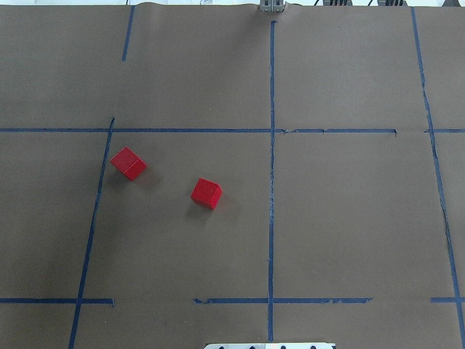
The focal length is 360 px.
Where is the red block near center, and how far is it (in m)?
(206, 193), 0.786 m
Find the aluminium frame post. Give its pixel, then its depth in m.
(271, 0), 0.993 m
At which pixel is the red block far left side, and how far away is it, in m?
(132, 166), 0.816 m
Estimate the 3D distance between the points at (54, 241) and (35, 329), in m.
0.179
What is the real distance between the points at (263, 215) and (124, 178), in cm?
33.9
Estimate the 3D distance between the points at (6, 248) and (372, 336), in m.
0.808
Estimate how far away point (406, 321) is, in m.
0.742
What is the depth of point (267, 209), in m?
0.824
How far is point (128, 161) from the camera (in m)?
0.808
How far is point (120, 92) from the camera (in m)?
0.933
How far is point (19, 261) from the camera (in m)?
0.784
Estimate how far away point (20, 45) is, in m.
0.982
